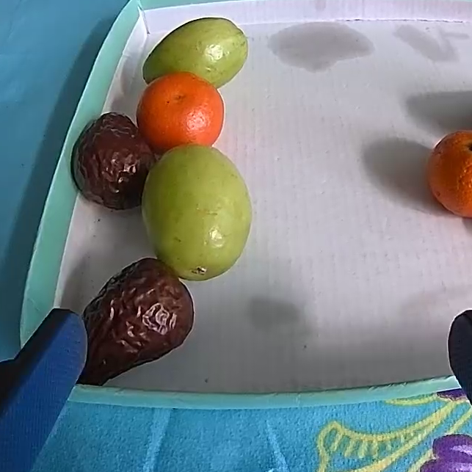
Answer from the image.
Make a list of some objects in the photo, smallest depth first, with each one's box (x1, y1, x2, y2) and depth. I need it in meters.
- green jujube fruit: [142, 145, 252, 280]; 0.145 m
- green jujube fruit: [142, 18, 247, 87]; 0.204 m

